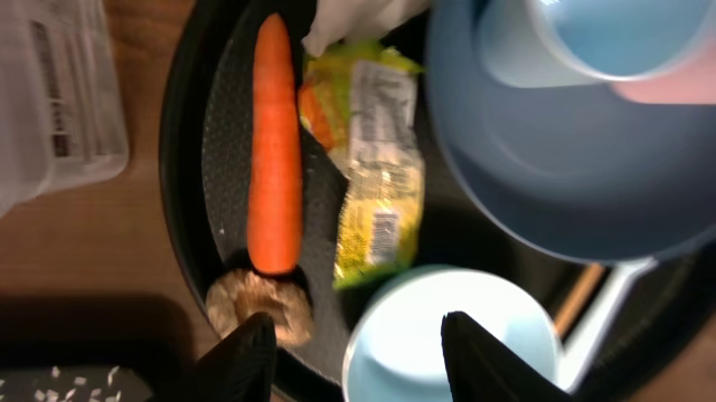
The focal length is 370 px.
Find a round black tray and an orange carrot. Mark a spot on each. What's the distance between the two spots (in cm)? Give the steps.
Round black tray: at (205, 156), depth: about 21.5 cm
Orange carrot: at (274, 225), depth: about 19.8 cm
Offset in the image plane: about 6.0 cm
Depth offset = 21.5 - 19.8 = 1.7 cm
Straight-line distance = sqrt(offset in the image plane^2 + depth offset^2) = sqrt(6.0^2 + 1.7^2) = 6.2 cm
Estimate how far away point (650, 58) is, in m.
0.14
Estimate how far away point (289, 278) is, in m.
0.23
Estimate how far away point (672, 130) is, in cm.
21.8
